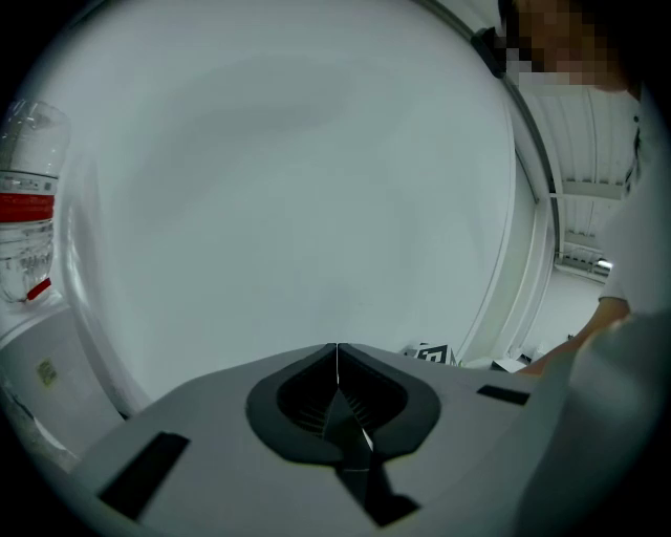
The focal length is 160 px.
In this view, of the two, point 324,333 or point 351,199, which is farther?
point 324,333

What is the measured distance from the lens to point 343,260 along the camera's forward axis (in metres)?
0.34

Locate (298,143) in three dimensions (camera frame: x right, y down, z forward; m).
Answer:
(-0.074, -0.245, 0.260)

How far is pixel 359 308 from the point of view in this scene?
380mm

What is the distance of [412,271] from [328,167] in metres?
0.33

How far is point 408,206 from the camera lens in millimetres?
358

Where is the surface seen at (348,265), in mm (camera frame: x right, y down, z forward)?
(27, -4, 347)

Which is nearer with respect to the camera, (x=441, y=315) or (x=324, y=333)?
(x=324, y=333)

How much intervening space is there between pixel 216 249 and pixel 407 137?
0.51m

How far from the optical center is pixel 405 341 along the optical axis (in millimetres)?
467

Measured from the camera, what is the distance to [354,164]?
0.30 metres

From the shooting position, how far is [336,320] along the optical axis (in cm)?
36.9

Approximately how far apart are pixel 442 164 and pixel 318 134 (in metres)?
0.36

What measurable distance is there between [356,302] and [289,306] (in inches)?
6.18

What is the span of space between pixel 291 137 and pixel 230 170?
135 millimetres

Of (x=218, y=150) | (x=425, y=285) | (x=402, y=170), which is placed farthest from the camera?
(x=425, y=285)

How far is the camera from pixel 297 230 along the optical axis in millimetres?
300

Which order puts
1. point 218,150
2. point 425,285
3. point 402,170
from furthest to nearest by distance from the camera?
point 425,285 → point 402,170 → point 218,150

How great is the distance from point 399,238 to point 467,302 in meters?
0.47

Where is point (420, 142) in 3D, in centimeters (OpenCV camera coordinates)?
(22.7, -33.7, 32.9)

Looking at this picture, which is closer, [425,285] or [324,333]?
[324,333]

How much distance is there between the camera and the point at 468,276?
499 millimetres

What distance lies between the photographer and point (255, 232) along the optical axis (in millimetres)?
278
